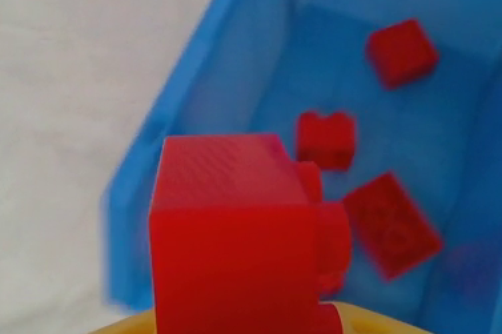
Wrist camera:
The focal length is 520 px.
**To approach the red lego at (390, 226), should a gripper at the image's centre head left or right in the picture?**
Right

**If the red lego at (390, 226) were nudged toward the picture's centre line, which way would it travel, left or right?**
Left

